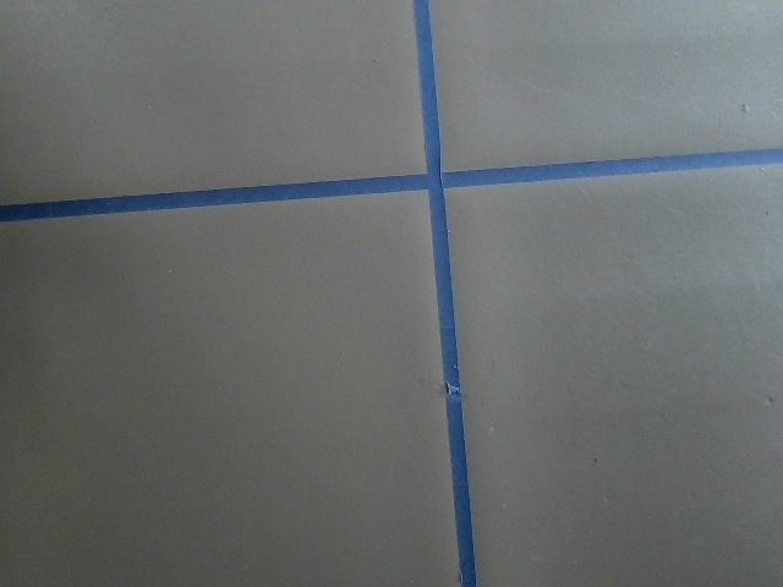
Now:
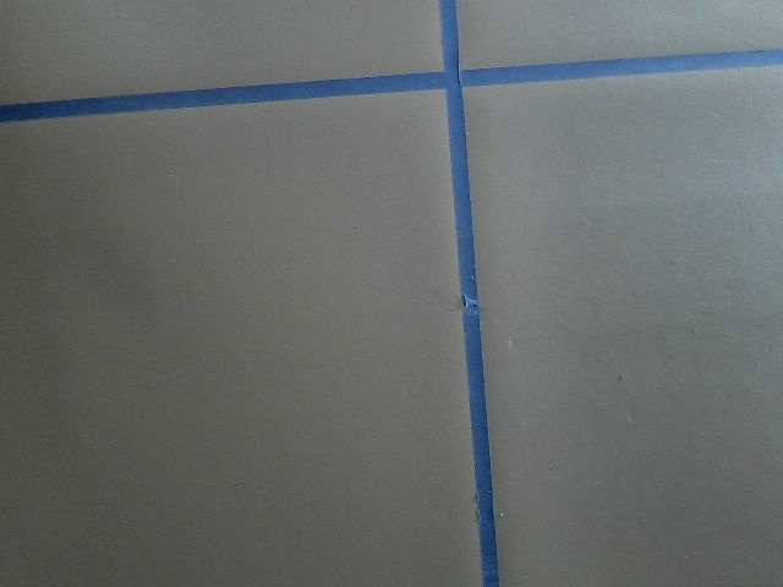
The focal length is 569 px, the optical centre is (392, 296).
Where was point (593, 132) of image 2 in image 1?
[567, 229]
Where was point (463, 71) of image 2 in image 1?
[444, 173]
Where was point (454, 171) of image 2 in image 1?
[437, 266]
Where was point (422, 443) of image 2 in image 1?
[408, 525]
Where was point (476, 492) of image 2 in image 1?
[460, 571]
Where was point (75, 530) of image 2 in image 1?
out of view
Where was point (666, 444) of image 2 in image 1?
[640, 523]
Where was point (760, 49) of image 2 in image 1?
[721, 152]
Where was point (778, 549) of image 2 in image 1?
out of view
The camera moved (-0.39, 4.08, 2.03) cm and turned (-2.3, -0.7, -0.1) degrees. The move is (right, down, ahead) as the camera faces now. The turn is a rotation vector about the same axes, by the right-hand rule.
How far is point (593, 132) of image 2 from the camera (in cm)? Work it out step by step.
Match in image 1: (567, 229)
Lens distortion: small
With the camera's turn undone = (567, 229) rotated by (2.3, 0.7, 0.1) degrees = (576, 206)
Parallax in y = 206 - 132 = 74 px
Pixels from centre = 206 - 296 = -90 px
Depth = (focal length × move down - pixels from centre × move ahead) / parallax = (569 × 4.08 - (-90) × 2.03) / 74 = (2321.52 - (-182.7)) / 74 = 2504.22 / 74 = 33.8 cm
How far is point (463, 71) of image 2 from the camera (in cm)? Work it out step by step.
Match in image 1: (444, 173)
Lens distortion: small
With the camera's turn undone = (444, 173) rotated by (2.3, 0.7, 0.1) degrees = (452, 149)
Parallax in y = 149 - 71 = 78 px
Pixels from centre = 149 - 296 = -147 px
Depth = (focal length × move down - pixels from centre × move ahead) / parallax = (569 × 4.08 - (-147) × 2.03) / 78 = (2321.52 - (-298.41)) / 78 = 2619.93 / 78 = 33.6 cm
